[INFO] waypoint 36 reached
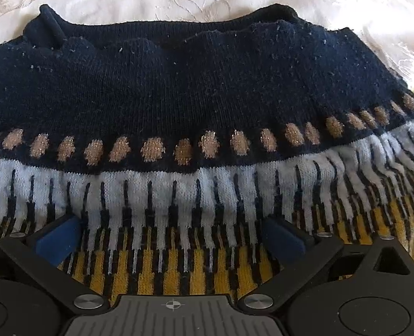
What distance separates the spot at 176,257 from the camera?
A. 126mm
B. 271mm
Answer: A
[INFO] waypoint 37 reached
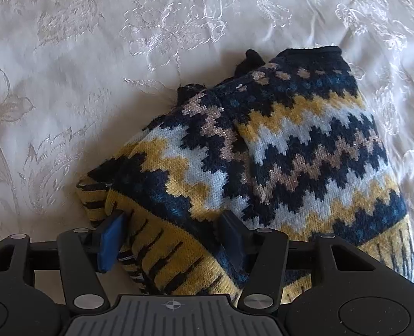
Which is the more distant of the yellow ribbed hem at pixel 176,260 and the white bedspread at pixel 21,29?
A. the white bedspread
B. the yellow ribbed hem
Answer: A
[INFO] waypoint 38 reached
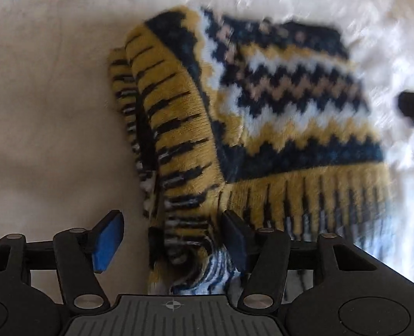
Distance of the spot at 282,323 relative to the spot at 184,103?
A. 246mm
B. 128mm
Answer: B
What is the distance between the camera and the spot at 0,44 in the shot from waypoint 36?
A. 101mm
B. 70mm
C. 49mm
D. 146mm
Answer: D
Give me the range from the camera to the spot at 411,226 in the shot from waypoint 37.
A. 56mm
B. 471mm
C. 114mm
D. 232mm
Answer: D
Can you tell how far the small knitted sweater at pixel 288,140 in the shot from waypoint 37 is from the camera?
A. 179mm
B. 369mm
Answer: A
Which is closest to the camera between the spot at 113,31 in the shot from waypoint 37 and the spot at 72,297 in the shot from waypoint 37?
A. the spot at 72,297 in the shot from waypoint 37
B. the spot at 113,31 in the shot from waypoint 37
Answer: A
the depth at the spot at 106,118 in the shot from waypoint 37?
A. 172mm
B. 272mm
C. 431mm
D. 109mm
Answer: A
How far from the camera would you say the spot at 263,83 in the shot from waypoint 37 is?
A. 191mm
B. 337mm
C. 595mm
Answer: A
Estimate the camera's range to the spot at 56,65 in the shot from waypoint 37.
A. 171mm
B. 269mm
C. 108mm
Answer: A
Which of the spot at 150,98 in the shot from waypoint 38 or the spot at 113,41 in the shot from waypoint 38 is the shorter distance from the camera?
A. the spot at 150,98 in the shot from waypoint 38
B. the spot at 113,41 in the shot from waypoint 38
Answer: A
